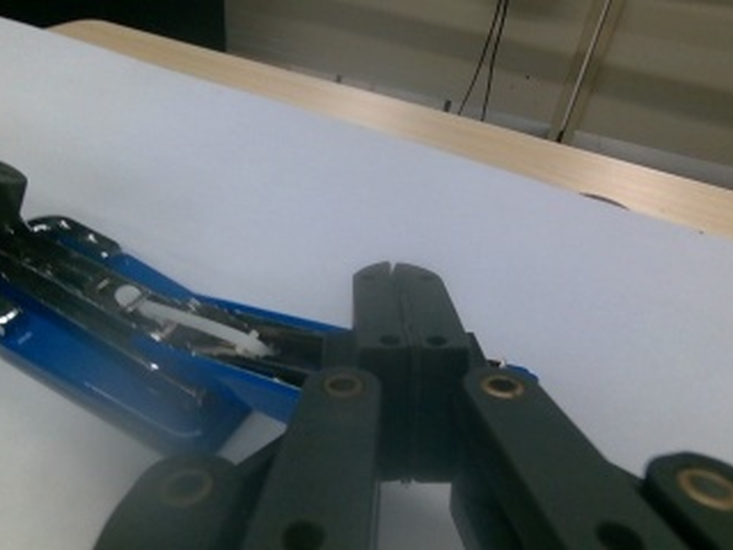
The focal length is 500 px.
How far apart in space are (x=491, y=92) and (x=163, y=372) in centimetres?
134.2

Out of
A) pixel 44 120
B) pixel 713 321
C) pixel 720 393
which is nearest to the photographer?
pixel 720 393

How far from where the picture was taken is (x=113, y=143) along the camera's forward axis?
28.8cm

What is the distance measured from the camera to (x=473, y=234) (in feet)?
0.804

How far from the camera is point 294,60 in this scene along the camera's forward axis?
145.7 cm

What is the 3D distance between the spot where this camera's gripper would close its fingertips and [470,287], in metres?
0.112

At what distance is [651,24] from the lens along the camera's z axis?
1118 mm

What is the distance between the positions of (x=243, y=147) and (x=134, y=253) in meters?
0.105

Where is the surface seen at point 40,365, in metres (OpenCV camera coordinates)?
(-0.109, 0.030, 0.162)

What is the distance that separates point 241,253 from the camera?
0.223 m

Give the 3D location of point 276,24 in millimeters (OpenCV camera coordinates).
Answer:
(-260, -718, 1409)

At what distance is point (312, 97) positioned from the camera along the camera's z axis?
40.3cm

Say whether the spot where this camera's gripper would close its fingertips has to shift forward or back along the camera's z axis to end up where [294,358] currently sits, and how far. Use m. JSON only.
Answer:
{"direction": "forward", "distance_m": 0.019}

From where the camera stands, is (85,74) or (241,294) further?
(85,74)

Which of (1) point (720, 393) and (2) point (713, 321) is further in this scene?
(2) point (713, 321)

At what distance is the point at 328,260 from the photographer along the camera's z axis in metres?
0.224

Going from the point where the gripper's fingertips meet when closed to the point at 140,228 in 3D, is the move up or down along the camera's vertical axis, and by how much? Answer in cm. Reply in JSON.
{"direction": "up", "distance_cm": 2.9}

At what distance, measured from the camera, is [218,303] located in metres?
0.158

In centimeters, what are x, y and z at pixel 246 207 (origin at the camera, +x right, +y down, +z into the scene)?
(-6.1, -3.4, 25.0)

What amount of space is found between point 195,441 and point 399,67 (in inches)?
53.23

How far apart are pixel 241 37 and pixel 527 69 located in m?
0.835

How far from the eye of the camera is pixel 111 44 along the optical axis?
459 millimetres

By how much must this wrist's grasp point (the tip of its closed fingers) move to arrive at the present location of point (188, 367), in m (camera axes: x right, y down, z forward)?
(-0.057, 0.021, 0.033)

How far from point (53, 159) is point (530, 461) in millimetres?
304

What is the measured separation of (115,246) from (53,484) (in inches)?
3.61

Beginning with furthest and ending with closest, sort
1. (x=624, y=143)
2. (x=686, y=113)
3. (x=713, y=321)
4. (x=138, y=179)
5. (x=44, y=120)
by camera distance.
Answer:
(x=624, y=143)
(x=686, y=113)
(x=44, y=120)
(x=138, y=179)
(x=713, y=321)

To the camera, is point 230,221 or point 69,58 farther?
point 69,58
